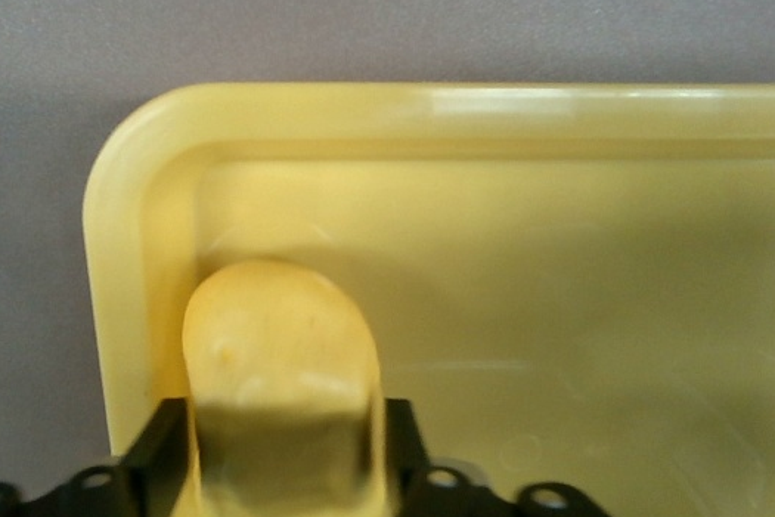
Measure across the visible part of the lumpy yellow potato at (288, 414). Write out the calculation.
Real span ≈ 5.1 cm
Opposite edges: (196, 425), (381, 404)
Span in pixels = √((381 - 196)² + (425 - 404)²) = 186 px
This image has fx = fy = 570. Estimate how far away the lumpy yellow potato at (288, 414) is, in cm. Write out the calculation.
Distance from the camera = focal length × real span / span in pixels = 570 × 5.1 / 186 = 15.6 cm
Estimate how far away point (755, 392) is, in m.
0.209
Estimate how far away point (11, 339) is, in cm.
19.5
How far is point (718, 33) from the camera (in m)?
0.172
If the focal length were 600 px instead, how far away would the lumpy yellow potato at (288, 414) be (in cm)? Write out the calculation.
Distance from the camera = focal length × real span / span in pixels = 600 × 5.1 / 186 = 16.5 cm
